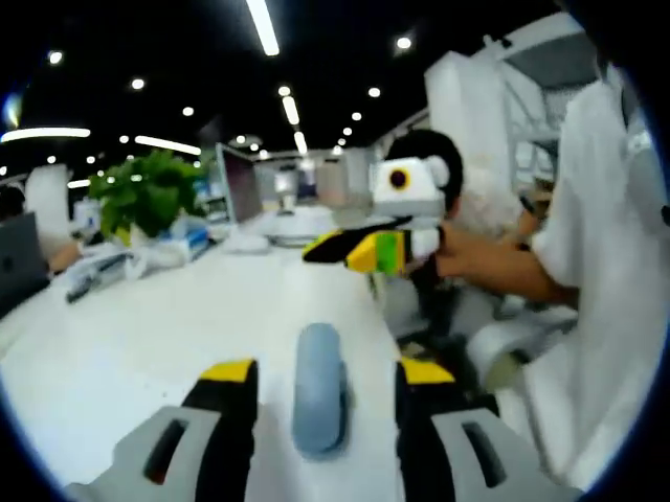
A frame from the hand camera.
pixel (297, 272) observed depth (inches)	13.4
larger camera distance pixel (494, 158) or pixel (232, 338)	pixel (494, 158)
straight-line distance pixel (186, 340) to pixel (197, 229) (inches)	14.5
pixel (258, 436) distance from lens (inches)	3.6
pixel (197, 229) z distance from camera (inches)	18.0
deeper object, pixel (186, 340) vs pixel (177, 221)	pixel (177, 221)
true distance pixel (297, 272) to pixel (494, 158) (inches)	81.5
